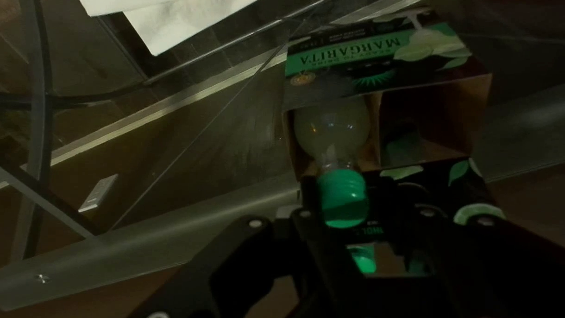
[INFO] distant one of the green cap at 344,196, point 266,88: Point 266,88
[INFO] point 360,134 camera range: 19 centimetres
[INFO] which nearer point 492,105 vs point 368,57: Point 368,57
[INFO] greater camera distance (point 211,190, point 60,78): Point 60,78
[INFO] range to point 140,278: 53 centimetres
[INFO] the green cap at 344,196 distance from point 360,134: 5 centimetres
